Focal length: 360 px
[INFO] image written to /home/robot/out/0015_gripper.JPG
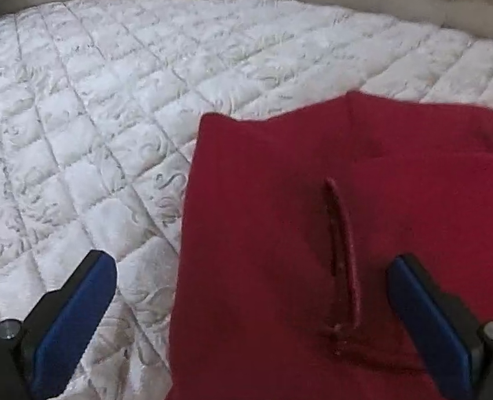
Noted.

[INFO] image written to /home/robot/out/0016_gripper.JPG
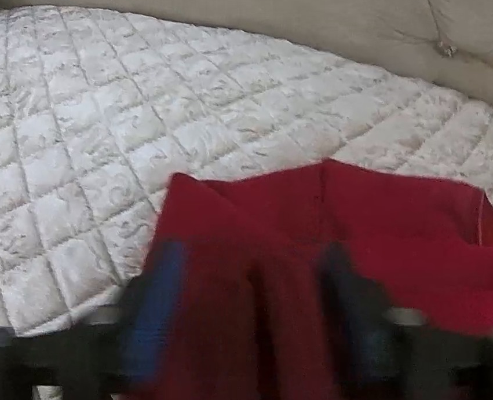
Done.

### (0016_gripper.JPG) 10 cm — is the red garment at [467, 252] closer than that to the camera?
no

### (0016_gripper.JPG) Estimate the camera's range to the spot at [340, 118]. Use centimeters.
24.1

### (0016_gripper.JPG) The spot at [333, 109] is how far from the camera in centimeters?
24.6

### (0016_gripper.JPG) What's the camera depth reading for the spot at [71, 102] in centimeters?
22.2

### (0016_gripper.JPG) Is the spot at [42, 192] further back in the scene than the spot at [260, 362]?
yes

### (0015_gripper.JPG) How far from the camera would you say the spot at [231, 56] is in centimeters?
23.2

